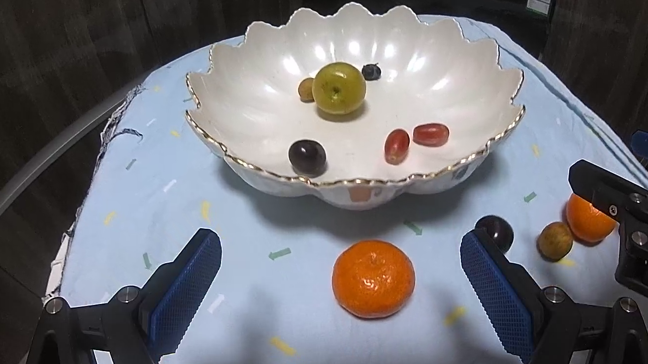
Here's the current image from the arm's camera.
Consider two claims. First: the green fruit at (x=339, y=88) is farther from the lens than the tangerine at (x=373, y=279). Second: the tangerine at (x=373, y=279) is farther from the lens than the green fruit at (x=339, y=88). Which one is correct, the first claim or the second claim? the first claim
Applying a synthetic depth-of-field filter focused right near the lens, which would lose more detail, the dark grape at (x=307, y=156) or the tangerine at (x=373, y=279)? the dark grape
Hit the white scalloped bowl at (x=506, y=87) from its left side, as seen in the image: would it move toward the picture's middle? no
